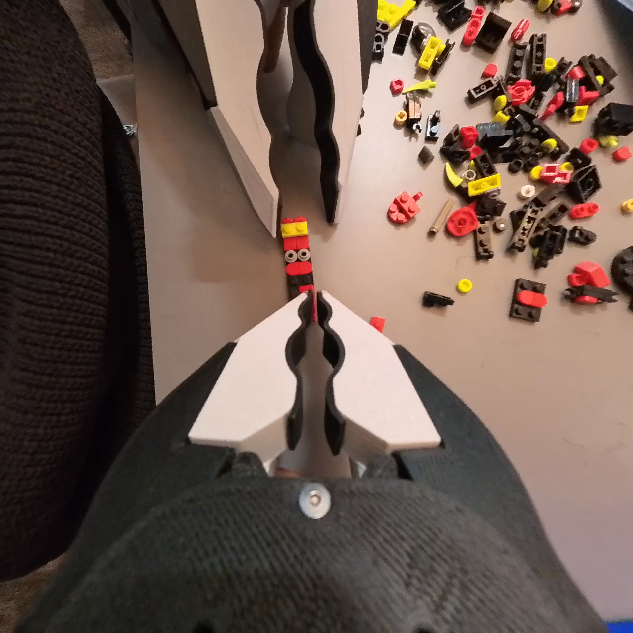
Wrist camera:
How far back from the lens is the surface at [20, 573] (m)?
~0.147m
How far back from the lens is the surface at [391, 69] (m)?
~0.183m
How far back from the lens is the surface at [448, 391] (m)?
~0.077m
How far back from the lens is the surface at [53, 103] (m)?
~0.132m
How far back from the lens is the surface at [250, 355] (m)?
~0.089m
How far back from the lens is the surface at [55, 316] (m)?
~0.127m
